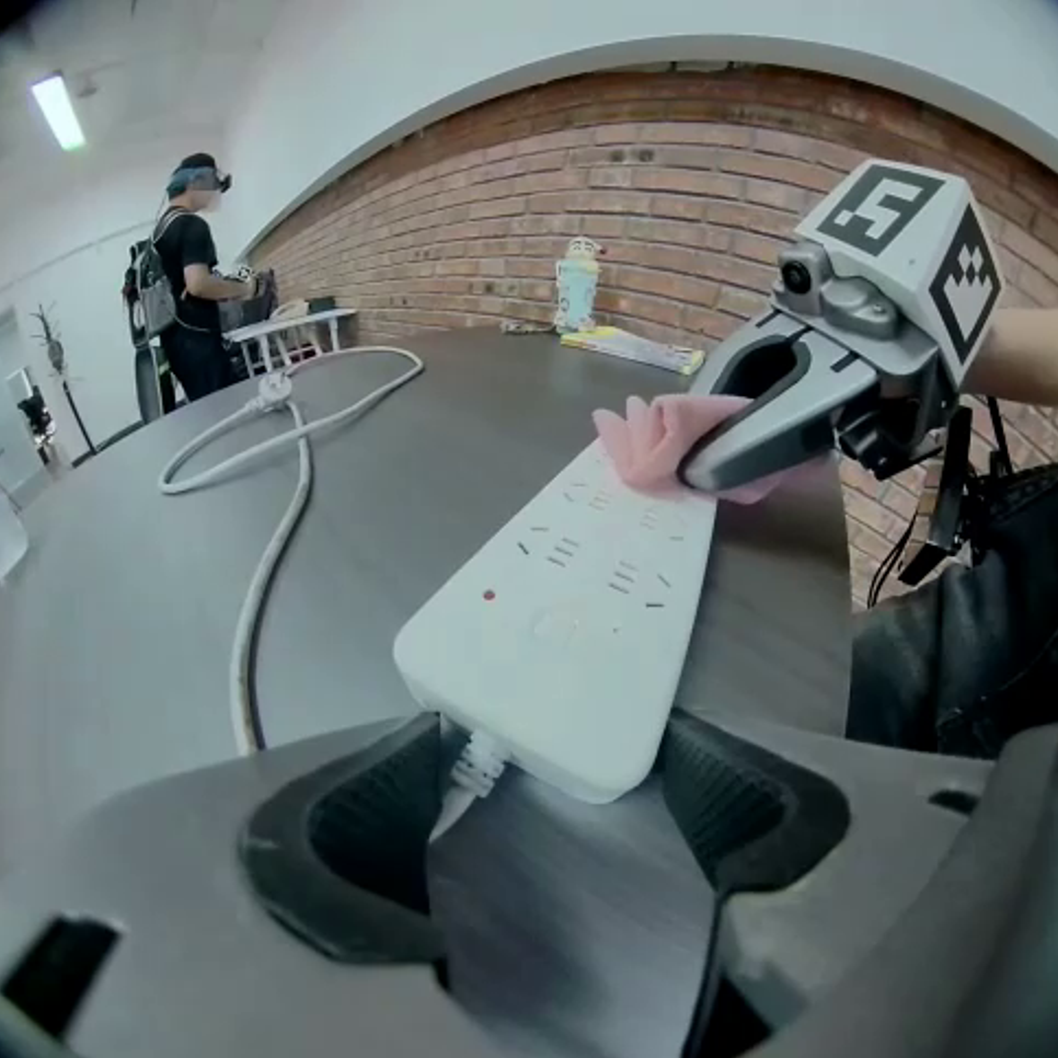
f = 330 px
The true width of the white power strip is 8.3 cm.
